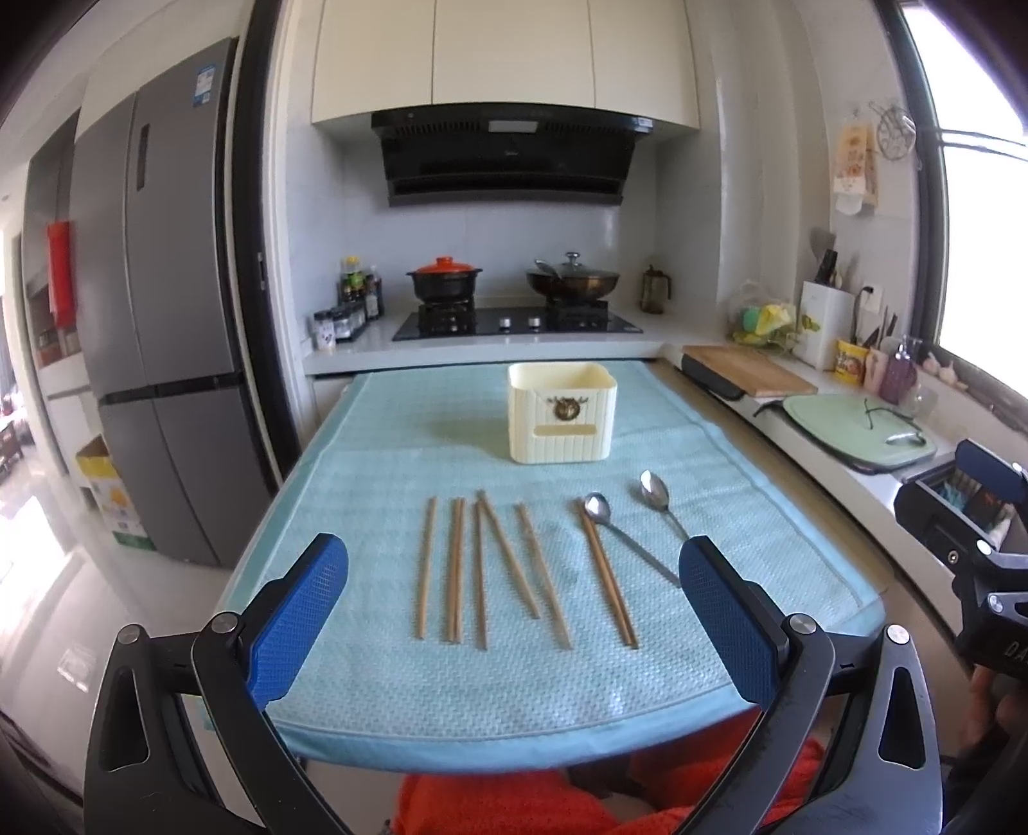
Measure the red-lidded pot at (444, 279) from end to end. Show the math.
Physical span ≈ 19.9 cm
Opposite edges: (413, 280), (476, 278)
Apparent span = sqrt((476 - 413)^2 + (280 - 278)^2) = 63 px
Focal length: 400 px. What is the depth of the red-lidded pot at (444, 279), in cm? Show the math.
Distance from the camera = focal length * physical span / apparent span = 400 * 19.9 / 63 = 126.3 cm
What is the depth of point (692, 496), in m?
0.53
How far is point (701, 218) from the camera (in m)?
1.10
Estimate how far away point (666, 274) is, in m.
1.41
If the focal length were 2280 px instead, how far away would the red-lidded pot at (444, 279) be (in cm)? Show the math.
Distance from the camera = focal length * physical span / apparent span = 2280 * 19.9 / 63 = 720.2 cm
